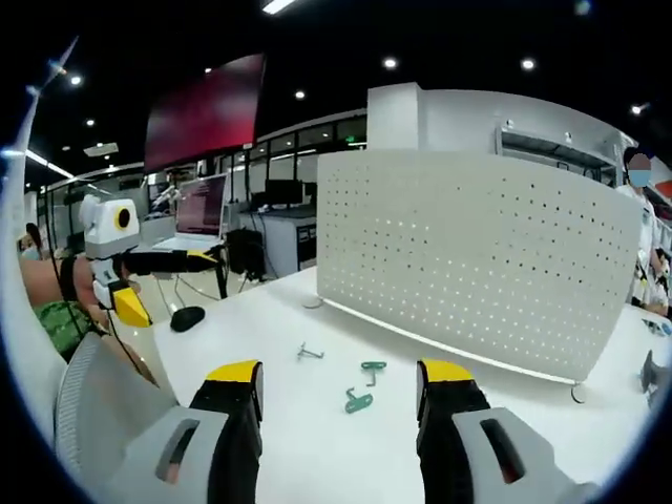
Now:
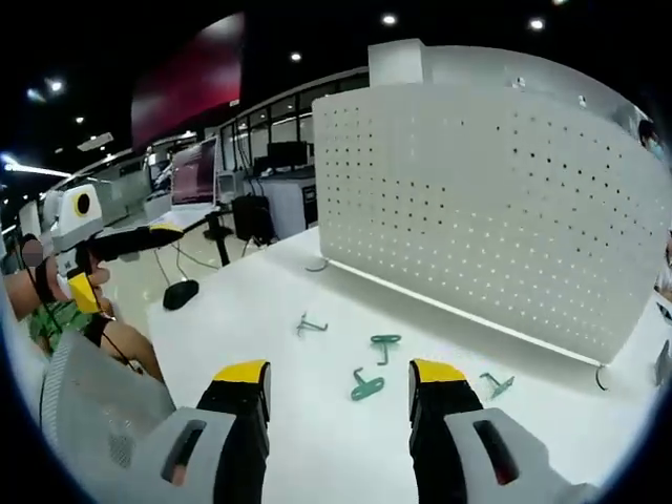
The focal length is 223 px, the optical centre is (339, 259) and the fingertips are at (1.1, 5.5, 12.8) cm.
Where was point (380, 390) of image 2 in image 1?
[369, 405]
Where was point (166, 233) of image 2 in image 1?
[200, 260]
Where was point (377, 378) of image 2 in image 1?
[367, 395]
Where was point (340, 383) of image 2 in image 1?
[334, 400]
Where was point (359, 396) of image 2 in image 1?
[352, 409]
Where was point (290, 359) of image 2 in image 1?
[290, 380]
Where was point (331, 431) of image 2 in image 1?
[327, 437]
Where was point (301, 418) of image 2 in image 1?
[299, 428]
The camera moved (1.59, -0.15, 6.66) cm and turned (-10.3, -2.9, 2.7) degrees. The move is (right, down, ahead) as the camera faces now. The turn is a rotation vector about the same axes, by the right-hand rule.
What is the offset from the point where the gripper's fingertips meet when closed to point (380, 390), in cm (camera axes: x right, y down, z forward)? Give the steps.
Match in image 1: (369, 405)
Lens distortion: too large to triangulate
Depth by eye ≈ 23.8 cm
Right of the camera ≈ 5.0 cm
Down from the camera ≈ 16.1 cm
From the fingertips = (right, down, depth) - fingertips = (5.0, 16.1, 23.8) - (1.1, 5.5, 12.8) = (3.9, 10.6, 11.0) cm
Between the fingers? no
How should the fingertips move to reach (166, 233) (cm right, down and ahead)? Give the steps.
Match in image 1: (200, 260)
Lens distortion: too large to triangulate
Depth by eye ≈ 20.7 cm
Right of the camera ≈ -20.9 cm
Down from the camera ≈ -3.2 cm
From the fingertips = (right, down, depth) - fingertips = (-20.9, -3.2, 20.7) - (1.1, 5.5, 12.8) = (-22.0, -8.7, 7.9) cm
Between the fingers? no
